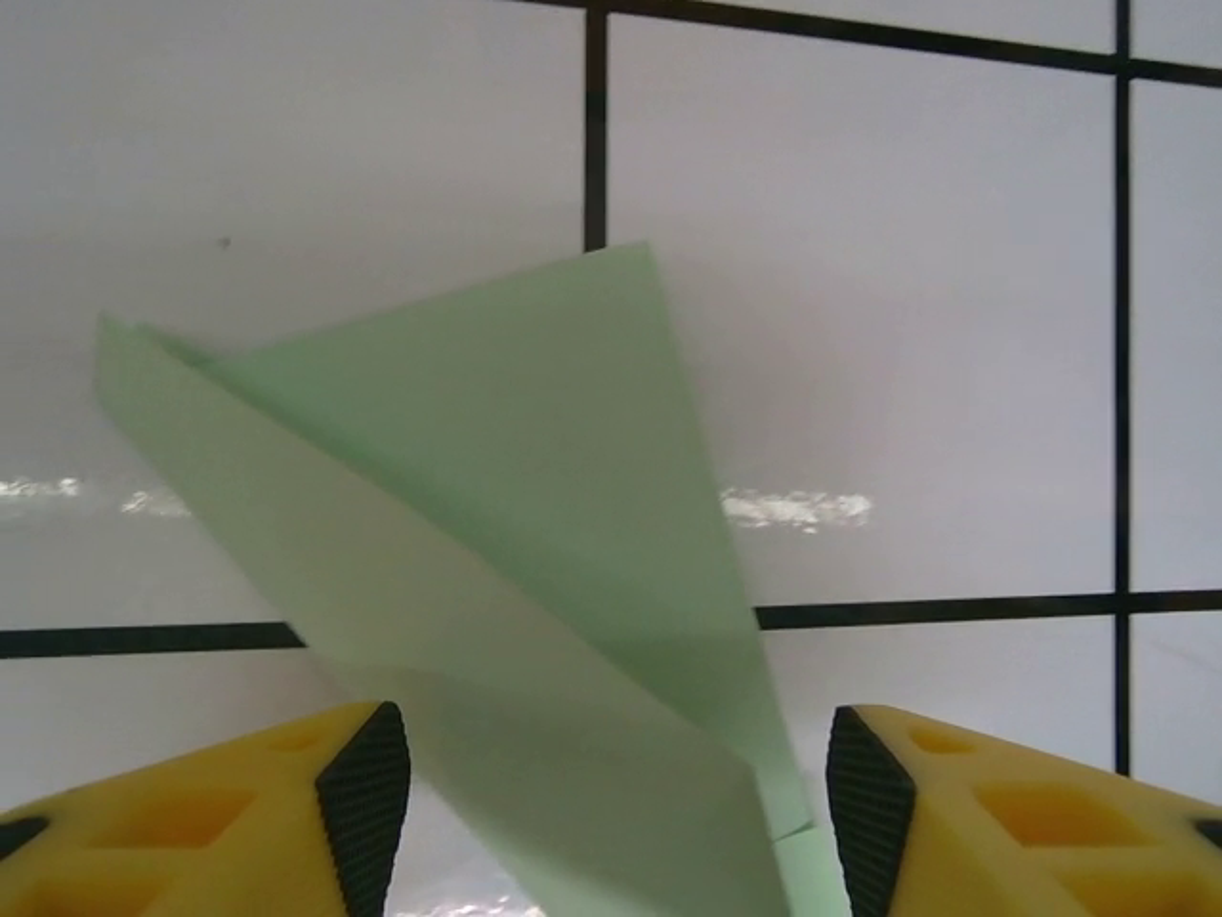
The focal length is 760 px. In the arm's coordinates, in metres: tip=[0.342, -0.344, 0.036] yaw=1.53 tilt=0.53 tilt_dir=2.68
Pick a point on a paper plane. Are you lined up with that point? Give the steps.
Paper plane: at (518, 614)
Spot straight below the gripper: (584, 691)
Error right in the image ≈ -0.009 m
Error up in the image ≈ 0.012 m
Image right, in the arm's axes = (cos(yaw), sin(yaw)) = (cos(1.53), sin(1.53)) = (0.041, 0.999)
Image up, in the arm's axes = (-sin(yaw), cos(yaw)) = (-0.999, 0.041)
Move = error right * image right + error up * image up = -0.009 * (0.041, 0.999) + 0.012 * (-0.999, 0.041) = (-0.012, -0.008) m
New position = tip + move = (0.342, -0.344) + (-0.012, -0.008) = (0.330, -0.352) m
Length of the move = sqrt((-0.012)^2 + (-0.008)^2) = 0.014 m
Lined up (within 0.02 m)? 0.014 < 0.02, so yes
